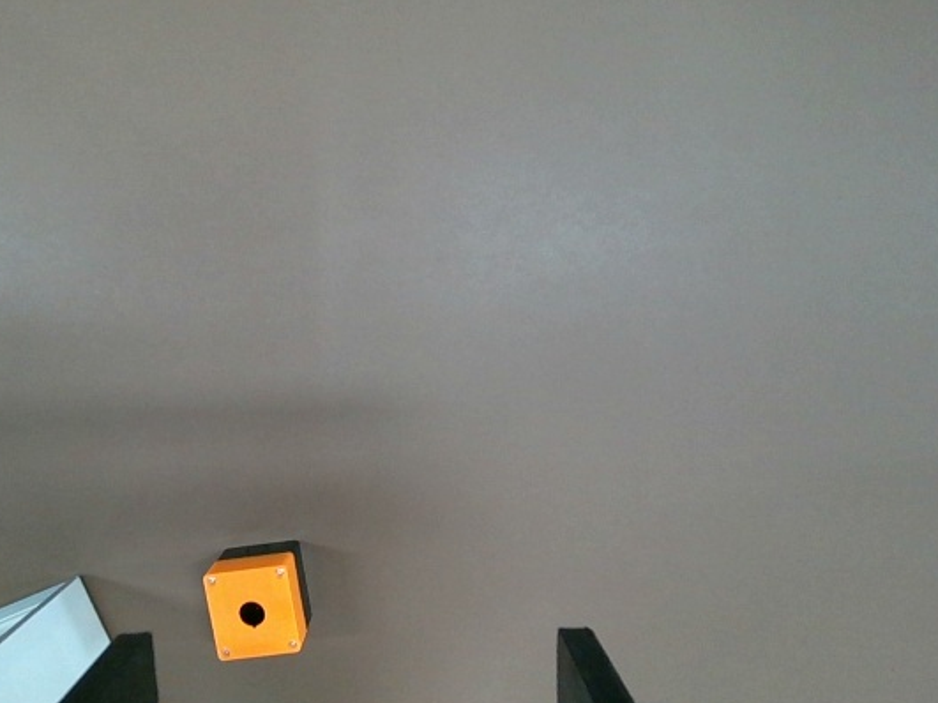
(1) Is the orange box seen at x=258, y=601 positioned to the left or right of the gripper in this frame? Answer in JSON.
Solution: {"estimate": "left"}
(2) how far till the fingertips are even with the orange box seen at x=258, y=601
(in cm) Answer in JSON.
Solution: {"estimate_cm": 39.4}
